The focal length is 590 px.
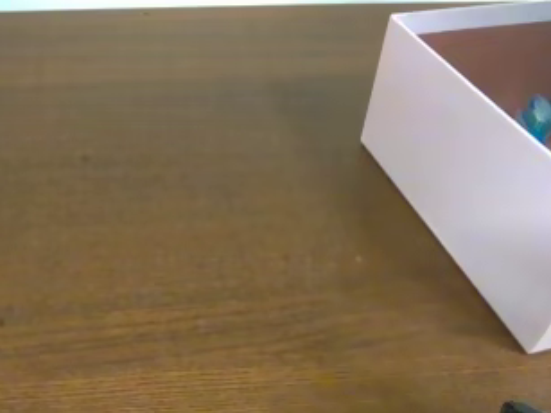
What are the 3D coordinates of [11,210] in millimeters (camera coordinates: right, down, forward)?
(-161, 3, 341)

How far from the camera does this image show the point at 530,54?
1.402 ft

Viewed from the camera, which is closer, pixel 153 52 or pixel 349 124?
pixel 349 124

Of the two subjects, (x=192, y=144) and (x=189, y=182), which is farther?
(x=192, y=144)

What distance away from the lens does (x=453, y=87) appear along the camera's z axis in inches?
12.68

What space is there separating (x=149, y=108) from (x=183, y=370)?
23.6 cm

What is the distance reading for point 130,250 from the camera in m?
0.33

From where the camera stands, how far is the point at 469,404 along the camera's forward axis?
27.5 cm

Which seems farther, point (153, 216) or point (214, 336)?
point (153, 216)

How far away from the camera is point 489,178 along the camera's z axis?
306mm

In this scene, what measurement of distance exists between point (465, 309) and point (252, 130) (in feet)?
0.65

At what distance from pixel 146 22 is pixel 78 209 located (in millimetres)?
279

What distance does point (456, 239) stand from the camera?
34.1 centimetres

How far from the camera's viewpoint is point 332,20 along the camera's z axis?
597 millimetres

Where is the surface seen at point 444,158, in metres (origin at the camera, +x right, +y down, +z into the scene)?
(0.093, -0.026, 0.341)

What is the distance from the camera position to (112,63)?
1.616 ft

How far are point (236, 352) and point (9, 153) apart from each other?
221mm
